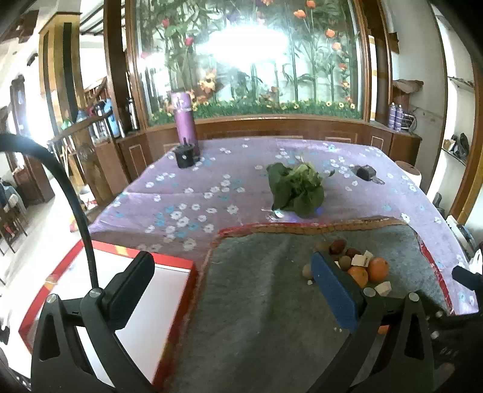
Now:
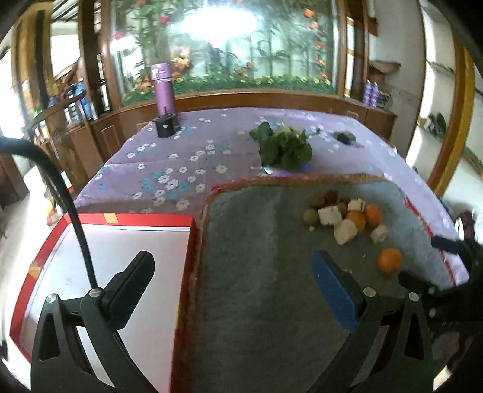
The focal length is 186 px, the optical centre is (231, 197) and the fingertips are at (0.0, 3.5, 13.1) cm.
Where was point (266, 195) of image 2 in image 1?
[270, 243]
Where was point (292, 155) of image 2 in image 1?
[305, 197]
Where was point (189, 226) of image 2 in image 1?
[189, 270]
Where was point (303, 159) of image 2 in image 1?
[314, 203]
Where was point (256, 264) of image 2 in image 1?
[246, 315]
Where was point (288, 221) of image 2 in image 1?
[288, 272]
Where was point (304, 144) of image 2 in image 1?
[317, 187]
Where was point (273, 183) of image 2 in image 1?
[279, 231]
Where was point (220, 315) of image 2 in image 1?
[203, 355]
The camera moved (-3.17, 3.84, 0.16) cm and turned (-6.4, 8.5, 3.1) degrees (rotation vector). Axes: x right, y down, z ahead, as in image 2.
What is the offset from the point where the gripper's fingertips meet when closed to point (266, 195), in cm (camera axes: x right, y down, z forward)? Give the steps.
Same point in image 1: (270, 243)
Lens distortion: too large to triangulate
Estimated depth ≈ 27.4 cm
Right of the camera = (x − centre x) × depth ÷ focal length = (266 − 231) × 27.4 ÷ 186 = 5.2 cm
Down from the camera = (y − centre y) × depth ÷ focal length = (195 − 197) × 27.4 ÷ 186 = -0.3 cm
From the fingertips = (right, down, depth) − fingertips = (5.2, -0.3, 27.4) − (0.0, 3.5, 13.1) = (5.2, -3.8, 14.3) cm
If I closed now, would that point be between the fingertips? no
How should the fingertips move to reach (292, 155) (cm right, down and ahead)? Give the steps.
Same point in image 1: (305, 197)
Lens distortion: small
Without the rotation = (305, 197) rotated by (6.4, -8.5, -3.1) degrees = (274, 173)
Disparity in x = 274 − 292 = -18 px
Pixels from centre = 274 − 231 = 43 px
Depth = (focal length × move right − pixels from centre × move ahead) ÷ disparity = (186 × (-3.17) − 43 × 0.16) ÷ (-18) = (-589.62 − 6.88) ÷ (-18) = -596.5 ÷ (-18) = 33.1 cm
Right of the camera ≈ 11.4 cm
Down from the camera ≈ -7.9 cm
From the fingertips = (right, down, depth) − fingertips = (11.4, -7.9, 33.1) − (0.0, 3.5, 13.1) = (11.4, -11.4, 20.0) cm
If I closed now, would that point be between the fingertips? no
